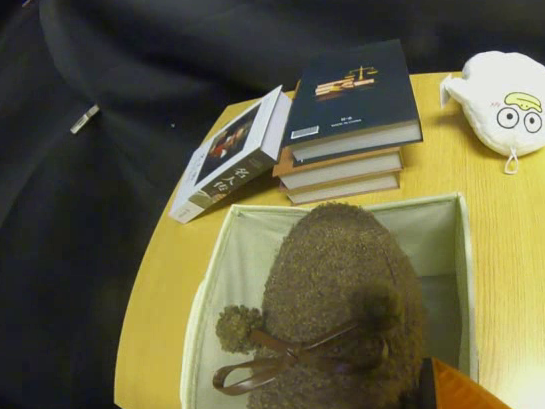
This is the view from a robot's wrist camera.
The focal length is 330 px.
[request] The spot at pixel [254, 75] or the spot at pixel [276, 403], farther from camera?
[A] the spot at pixel [276, 403]
[B] the spot at pixel [254, 75]
[reply] [B] the spot at pixel [254, 75]
[request] The spot at pixel [132, 248] or the spot at pixel [239, 203], farther from camera?
[A] the spot at pixel [132, 248]
[B] the spot at pixel [239, 203]
[reply] [A] the spot at pixel [132, 248]
[request] The spot at pixel [241, 264] or the spot at pixel [396, 171], farther from camera?
[A] the spot at pixel [396, 171]
[B] the spot at pixel [241, 264]
[reply] [A] the spot at pixel [396, 171]
[request] Need depth of the spot at pixel [482, 216] from the camera.
[A] 33.1 cm
[B] 22.5 cm
[reply] [A] 33.1 cm
